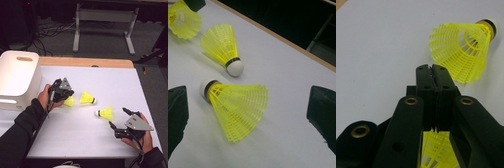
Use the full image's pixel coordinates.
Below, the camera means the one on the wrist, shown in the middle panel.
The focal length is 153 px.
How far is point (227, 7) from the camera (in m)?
0.593
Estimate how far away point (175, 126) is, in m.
0.078
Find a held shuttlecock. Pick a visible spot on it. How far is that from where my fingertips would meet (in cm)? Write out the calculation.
Where the fingertips would meet: at (247, 92), depth ≈ 11.2 cm
Held shuttlecock: at (181, 17), depth ≈ 26.9 cm
Forward = object depth − fingertip depth = 26.9 − 11.2 = 15.7 cm
Right of the fingertips ≈ -10.3 cm
Down from the fingertips ≈ -12.4 cm
Distance = √(forward² + right² + down²) = √(15.7² + (-10.3)² + (-12.4)²) = 22.5 cm
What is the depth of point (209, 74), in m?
0.234
